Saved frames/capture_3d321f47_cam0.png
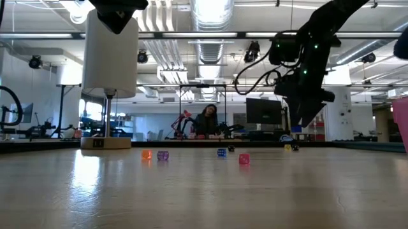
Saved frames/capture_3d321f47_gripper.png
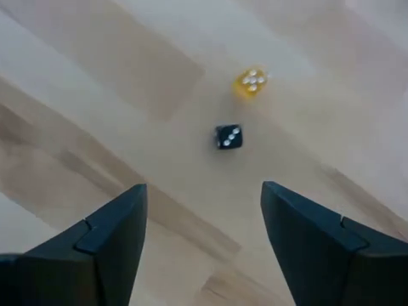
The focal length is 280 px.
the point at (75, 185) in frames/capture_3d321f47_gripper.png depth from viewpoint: 161 mm
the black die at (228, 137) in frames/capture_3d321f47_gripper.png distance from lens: 159 mm
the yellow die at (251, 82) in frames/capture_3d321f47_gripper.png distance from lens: 165 mm
